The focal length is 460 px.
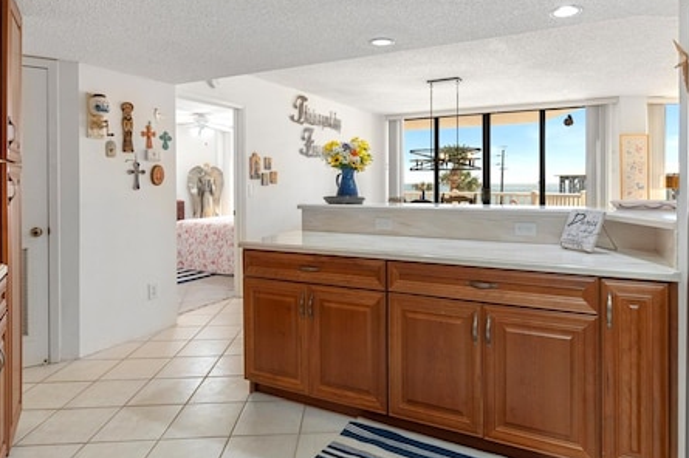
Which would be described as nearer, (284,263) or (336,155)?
(284,263)

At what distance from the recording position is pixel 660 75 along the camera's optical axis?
471 centimetres

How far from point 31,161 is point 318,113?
10.9 ft

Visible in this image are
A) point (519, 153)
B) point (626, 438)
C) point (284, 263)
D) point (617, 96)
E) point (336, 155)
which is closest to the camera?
point (626, 438)

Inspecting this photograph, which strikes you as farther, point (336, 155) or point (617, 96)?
point (617, 96)

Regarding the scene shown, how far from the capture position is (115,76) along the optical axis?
11.6 feet

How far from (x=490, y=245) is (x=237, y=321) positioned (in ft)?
8.44

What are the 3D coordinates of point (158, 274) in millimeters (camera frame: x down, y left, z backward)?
(370, 1518, -3991)

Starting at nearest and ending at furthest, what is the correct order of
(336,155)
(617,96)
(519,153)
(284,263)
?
1. (284,263)
2. (336,155)
3. (617,96)
4. (519,153)

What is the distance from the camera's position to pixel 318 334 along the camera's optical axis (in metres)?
2.43

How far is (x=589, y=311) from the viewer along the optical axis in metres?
1.73

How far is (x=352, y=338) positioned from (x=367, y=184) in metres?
5.20

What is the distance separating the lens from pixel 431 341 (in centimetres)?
211

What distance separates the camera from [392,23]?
2.42 m

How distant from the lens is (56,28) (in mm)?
2590

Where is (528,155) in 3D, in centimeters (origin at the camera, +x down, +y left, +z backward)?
(-113, -284, -682)

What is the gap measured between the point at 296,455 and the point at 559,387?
46.4 inches

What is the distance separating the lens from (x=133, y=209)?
374cm

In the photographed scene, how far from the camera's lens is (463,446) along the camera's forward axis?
2.13 m

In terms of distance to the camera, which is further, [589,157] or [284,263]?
[589,157]

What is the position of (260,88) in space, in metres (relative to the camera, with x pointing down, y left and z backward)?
(-1.48, 0.86, -4.88)

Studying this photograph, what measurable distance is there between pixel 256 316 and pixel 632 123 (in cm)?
572

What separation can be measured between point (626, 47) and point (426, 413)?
11.9ft
